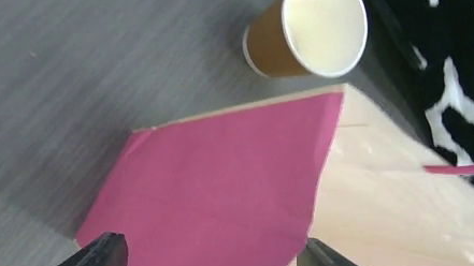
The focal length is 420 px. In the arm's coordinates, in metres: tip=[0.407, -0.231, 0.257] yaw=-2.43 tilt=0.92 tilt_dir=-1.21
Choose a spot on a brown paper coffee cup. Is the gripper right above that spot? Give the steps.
Brown paper coffee cup: pixel (311, 32)
Going straight down, the gripper lands at: (103, 204)
Error right in the picture ≈ 0.195 m
Error up in the picture ≈ 0.163 m
Picture right, in the arm's axes = (cos(yaw), sin(yaw)) = (cos(-2.43), sin(-2.43)) = (-0.757, -0.653)
Picture up, in the arm's axes = (-sin(yaw), cos(yaw)) = (0.653, -0.757)
Move = error right * picture right + error up * picture up = 0.195 * (-0.757, -0.653) + 0.163 * (0.653, -0.757) = (-0.041, -0.251) m
New position = tip + move = (0.407, -0.231) + (-0.041, -0.251) = (0.366, -0.482) m
Distance to move = sqrt((-0.041)^2 + (-0.251)^2) = 0.254 m
Lined up (within 0.02 m)? 0.254 >= 0.02, so no
